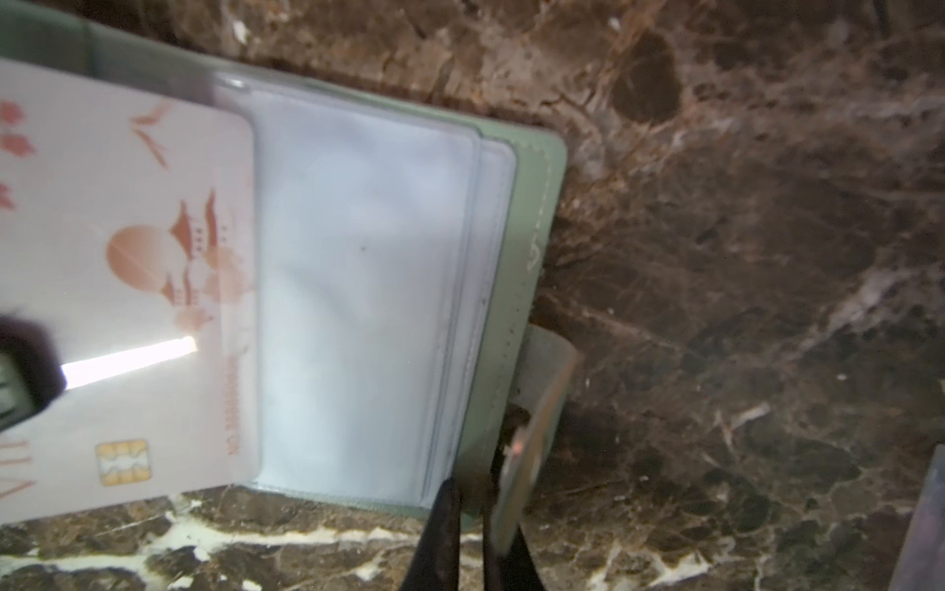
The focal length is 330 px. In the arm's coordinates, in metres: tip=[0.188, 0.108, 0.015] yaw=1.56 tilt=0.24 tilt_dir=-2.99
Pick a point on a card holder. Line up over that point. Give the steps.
Card holder: at (532, 205)
Where the gripper would land: (465, 490)
Error right in the image ≈ 0.016 m
Error up in the image ≈ 0.074 m
Image right, in the arm's axes = (cos(yaw), sin(yaw)) = (cos(1.56), sin(1.56)) = (0.011, 1.000)
Image up, in the arm's axes = (-sin(yaw), cos(yaw)) = (-1.000, 0.011)
Move = error right × image right + error up × image up = 0.016 × (0.011, 1.000) + 0.074 × (-1.000, 0.011) = (-0.074, 0.017) m
New position = tip + move = (0.188, 0.108) + (-0.074, 0.017) = (0.114, 0.125) m
Length of the move = √((-0.074)² + 0.017²) = 0.076 m
Already lined up (within 0.02 m)? 0.076 ≥ 0.02, so no
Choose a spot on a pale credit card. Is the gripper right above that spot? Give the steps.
Pale credit card: at (128, 256)
Where the gripper would land: (465, 490)
Error right in the image ≈ -0.071 m
Error up in the image ≈ 0.064 m
Image right, in the arm's axes = (cos(yaw), sin(yaw)) = (cos(1.56), sin(1.56)) = (0.011, 1.000)
Image up, in the arm's axes = (-sin(yaw), cos(yaw)) = (-1.000, 0.011)
Move = error right × image right + error up × image up = -0.071 × (0.011, 1.000) + 0.064 × (-1.000, 0.011) = (-0.065, -0.070) m
New position = tip + move = (0.188, 0.108) + (-0.065, -0.070) = (0.123, 0.038) m
Length of the move = √((-0.065)² + (-0.070)²) = 0.096 m
Lined up (within 0.02 m)? 0.096 ≥ 0.02, so no
